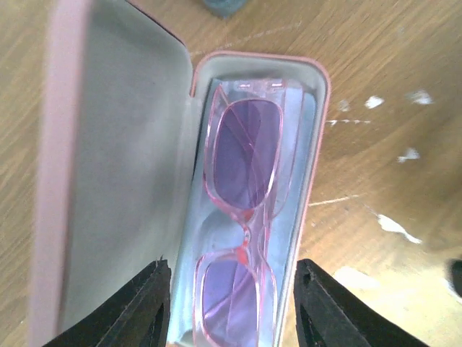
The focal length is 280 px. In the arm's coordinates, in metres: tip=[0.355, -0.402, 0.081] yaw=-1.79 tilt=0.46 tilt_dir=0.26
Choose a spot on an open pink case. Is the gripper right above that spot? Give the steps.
Open pink case: pixel (115, 144)
Where the gripper would land: (256, 235)
Error right in the picture ≈ -0.051 m
Error up in the picture ≈ 0.047 m
Picture right, in the arm's axes = (cos(yaw), sin(yaw)) = (cos(-1.79), sin(-1.79)) = (-0.217, -0.976)
Picture up, in the arm's axes = (-sin(yaw), cos(yaw)) = (0.976, -0.217)
Move = error right × picture right + error up × picture up = -0.051 × (-0.217, -0.976) + 0.047 × (0.976, -0.217) = (0.057, 0.040) m
New position = tip + move = (0.355, -0.402) + (0.057, 0.040) = (0.412, -0.362) m
Length of the move = √(0.057² + 0.040²) = 0.070 m
Lined up (within 0.02 m)? 0.070 ≥ 0.02, so no
